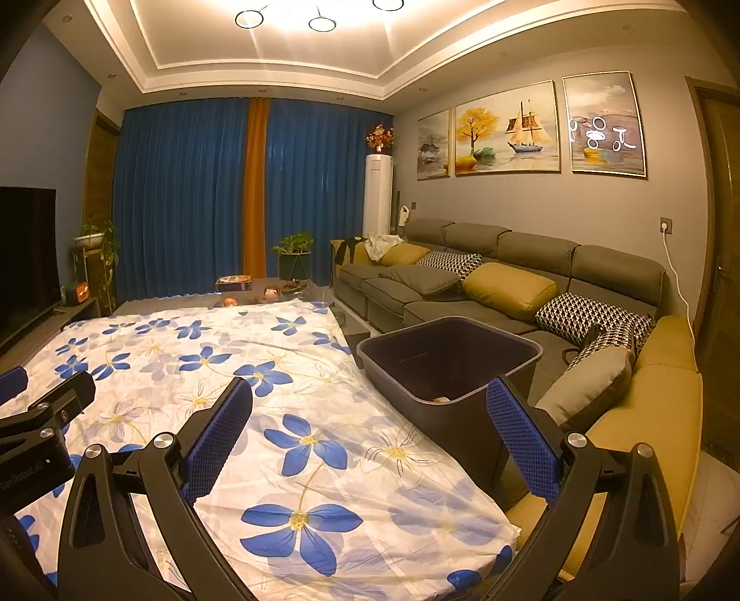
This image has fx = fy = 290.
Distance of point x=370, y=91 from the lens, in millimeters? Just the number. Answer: 2764
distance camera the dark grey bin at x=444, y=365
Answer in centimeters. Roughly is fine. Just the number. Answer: 55
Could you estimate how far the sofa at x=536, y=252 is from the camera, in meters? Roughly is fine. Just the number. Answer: 1.64
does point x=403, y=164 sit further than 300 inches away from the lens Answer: No.
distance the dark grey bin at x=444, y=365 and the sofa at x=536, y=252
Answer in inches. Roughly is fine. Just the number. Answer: 60
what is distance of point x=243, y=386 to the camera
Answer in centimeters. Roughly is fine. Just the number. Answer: 10
